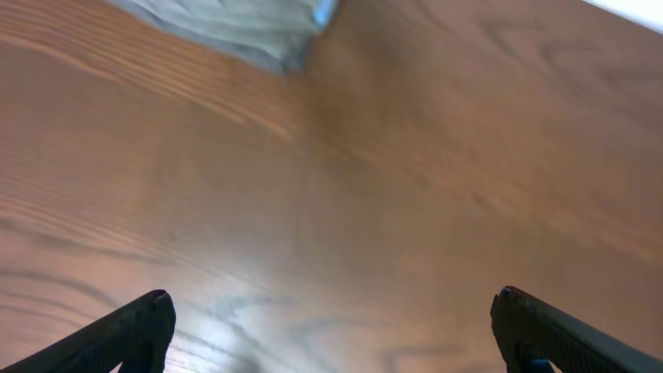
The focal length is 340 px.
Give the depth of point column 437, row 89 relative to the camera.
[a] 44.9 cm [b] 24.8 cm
a
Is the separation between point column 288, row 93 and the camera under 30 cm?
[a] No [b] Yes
a
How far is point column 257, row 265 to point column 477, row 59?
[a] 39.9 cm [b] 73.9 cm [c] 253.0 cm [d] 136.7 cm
a
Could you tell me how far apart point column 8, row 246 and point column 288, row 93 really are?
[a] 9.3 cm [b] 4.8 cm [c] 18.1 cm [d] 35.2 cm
d
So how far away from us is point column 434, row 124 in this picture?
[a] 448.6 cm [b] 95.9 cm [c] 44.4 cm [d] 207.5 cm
c
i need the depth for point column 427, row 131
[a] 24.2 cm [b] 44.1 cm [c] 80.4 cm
b
